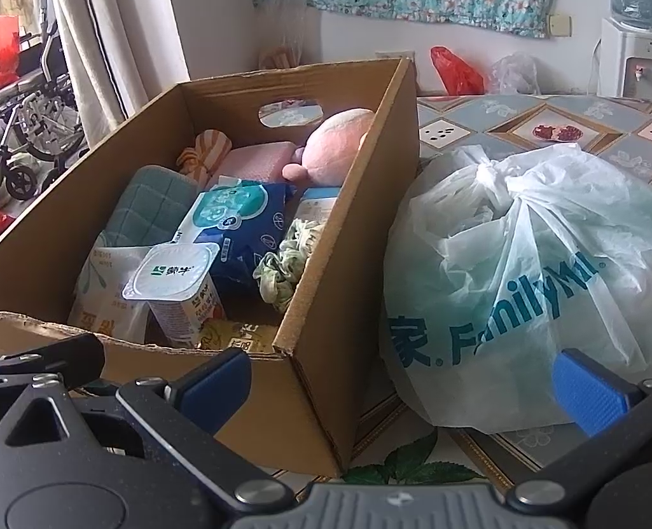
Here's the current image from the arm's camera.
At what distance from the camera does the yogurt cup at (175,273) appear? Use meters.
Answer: About 0.325 meters from the camera.
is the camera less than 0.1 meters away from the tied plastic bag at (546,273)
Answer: No.
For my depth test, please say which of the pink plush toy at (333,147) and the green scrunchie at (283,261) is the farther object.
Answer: That's the pink plush toy.
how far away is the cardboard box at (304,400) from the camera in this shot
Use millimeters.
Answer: Roughly 199 millimeters from the viewpoint.
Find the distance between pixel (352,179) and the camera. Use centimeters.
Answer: 27.0 centimeters, roughly.
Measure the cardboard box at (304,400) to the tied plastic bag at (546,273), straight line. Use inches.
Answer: Somewhere around 5.3 inches.
